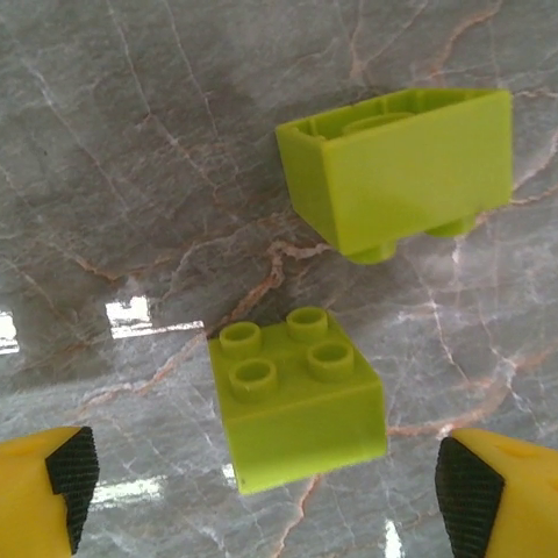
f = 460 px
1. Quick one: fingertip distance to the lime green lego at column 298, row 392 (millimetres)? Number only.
16
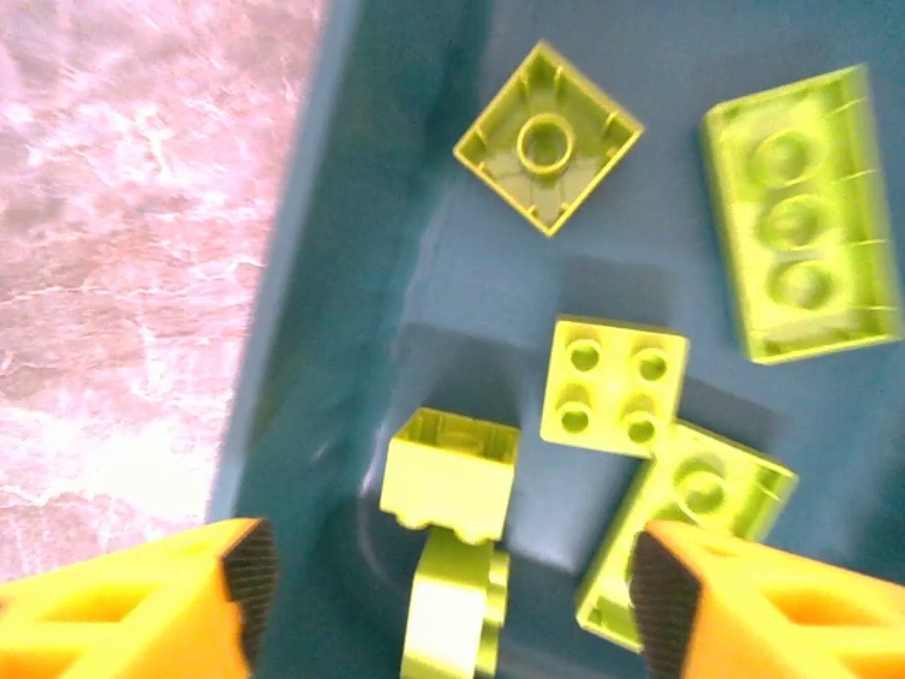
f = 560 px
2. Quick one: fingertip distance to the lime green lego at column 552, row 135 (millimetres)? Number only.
109
